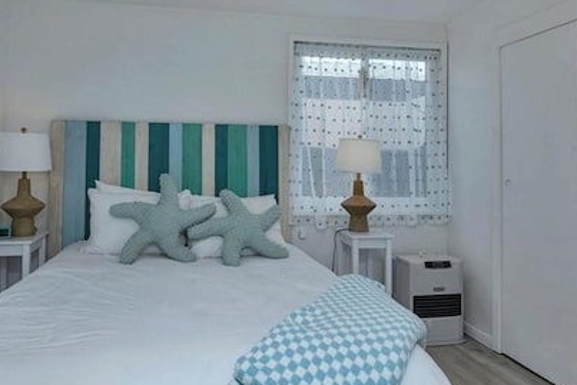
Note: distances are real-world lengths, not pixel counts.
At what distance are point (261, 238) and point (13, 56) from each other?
229 centimetres

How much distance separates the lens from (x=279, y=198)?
3.33 metres

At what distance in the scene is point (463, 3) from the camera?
3145mm

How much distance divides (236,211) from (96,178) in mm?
1172

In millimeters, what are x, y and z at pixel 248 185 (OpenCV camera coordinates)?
(-327, -67, 3276)

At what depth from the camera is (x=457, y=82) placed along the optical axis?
11.6 ft

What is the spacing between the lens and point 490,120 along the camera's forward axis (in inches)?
123

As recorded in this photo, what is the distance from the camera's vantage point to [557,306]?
267 centimetres

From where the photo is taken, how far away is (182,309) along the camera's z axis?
1679 mm

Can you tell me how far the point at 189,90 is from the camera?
3.19 m

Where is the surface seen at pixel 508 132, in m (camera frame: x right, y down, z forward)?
(1.52, -0.43, 2.98)

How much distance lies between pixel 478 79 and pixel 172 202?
2.48 m

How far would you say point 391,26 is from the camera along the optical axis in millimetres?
3521

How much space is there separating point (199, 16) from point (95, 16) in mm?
800

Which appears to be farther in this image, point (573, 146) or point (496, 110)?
point (496, 110)

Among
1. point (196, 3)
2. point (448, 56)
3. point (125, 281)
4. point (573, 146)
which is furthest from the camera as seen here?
point (448, 56)

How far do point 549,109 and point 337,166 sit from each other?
1.40 meters

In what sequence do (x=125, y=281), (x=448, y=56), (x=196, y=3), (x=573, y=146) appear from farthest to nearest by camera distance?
1. (x=448, y=56)
2. (x=196, y=3)
3. (x=573, y=146)
4. (x=125, y=281)

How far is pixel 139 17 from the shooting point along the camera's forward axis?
3.05 metres

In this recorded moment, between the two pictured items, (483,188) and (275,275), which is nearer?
(275,275)

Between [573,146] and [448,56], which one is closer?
[573,146]

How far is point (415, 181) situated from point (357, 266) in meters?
0.99

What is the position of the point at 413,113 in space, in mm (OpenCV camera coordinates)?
(1047, -683, 3558)
